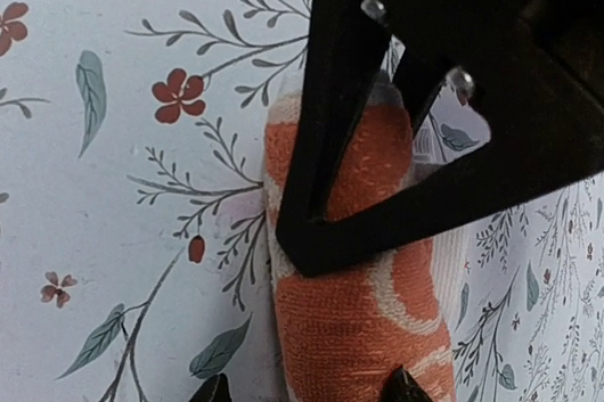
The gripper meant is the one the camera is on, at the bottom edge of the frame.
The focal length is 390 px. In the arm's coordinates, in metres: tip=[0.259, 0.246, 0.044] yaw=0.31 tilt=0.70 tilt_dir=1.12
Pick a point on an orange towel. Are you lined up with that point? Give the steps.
Orange towel: at (367, 319)
Spot straight below the gripper: (305, 388)
Gap right in the image ≈ 0.012 m
Gap up in the image ≈ 0.020 m
Image right, in the arm's axes = (cos(yaw), sin(yaw)) = (cos(0.31), sin(0.31)) = (0.952, 0.305)
Image up, in the arm's axes = (-sin(yaw), cos(yaw)) = (-0.305, 0.952)
Move = gap right × image right + gap up × image up = 0.012 × (0.952, 0.305) + 0.020 × (-0.305, 0.952) = (0.005, 0.023) m
Target = tip + move = (0.259, 0.246) + (0.005, 0.023) = (0.264, 0.269) m
Distance to move = √(0.005² + 0.023²) = 0.024 m
Lined up (within 0.02 m)? 0.024 ≥ 0.02, so no
